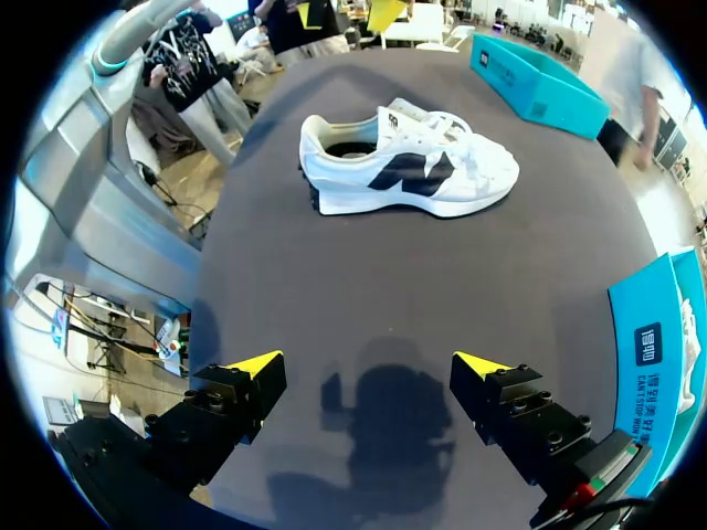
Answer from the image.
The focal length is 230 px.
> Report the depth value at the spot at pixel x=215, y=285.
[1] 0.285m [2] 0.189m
1
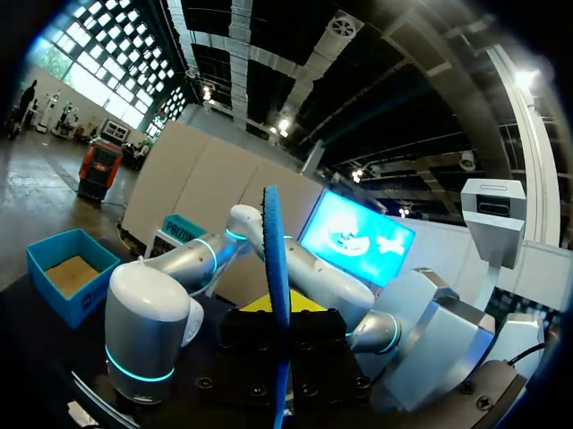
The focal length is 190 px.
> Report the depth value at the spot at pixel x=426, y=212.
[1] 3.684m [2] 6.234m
2
